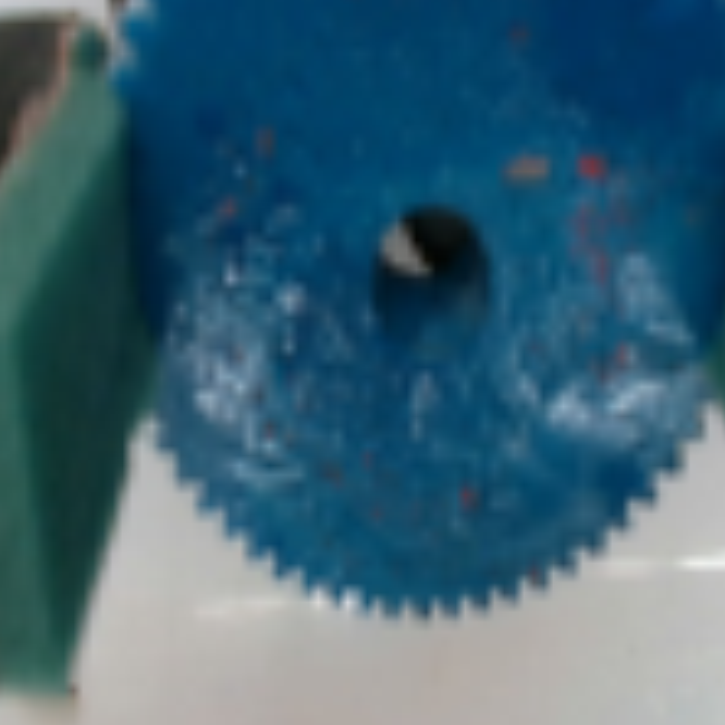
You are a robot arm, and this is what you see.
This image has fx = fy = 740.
From where the picture was taken, the spot at pixel x=396, y=720 is about 393 millimeters away.
The spot at pixel x=671, y=631 sits 390 millimeters from the camera.
In camera coordinates, the spot at pixel x=651, y=690 has a depth of 397 millimeters.
Measured in 3D, the distance from the spot at pixel x=396, y=720 to the spot at pixel x=612, y=710 is 127 millimeters.
A straight line from the spot at pixel x=338, y=631 to the spot at pixel x=651, y=690 would be 190 millimeters long.
In this image, the depth of the spot at pixel x=132, y=661 is roughly 378 millimeters.
